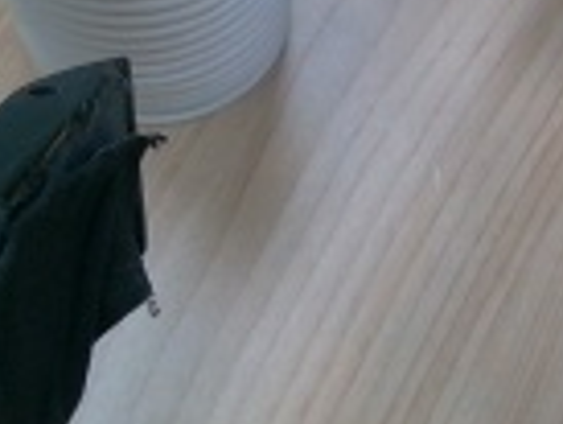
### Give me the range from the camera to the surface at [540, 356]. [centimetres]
21.4

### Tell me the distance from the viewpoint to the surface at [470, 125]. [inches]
9.3

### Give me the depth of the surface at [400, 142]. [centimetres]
23.4

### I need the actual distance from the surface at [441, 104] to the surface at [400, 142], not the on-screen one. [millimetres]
16

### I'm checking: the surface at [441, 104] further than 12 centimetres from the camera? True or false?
true

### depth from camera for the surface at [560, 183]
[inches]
9.0

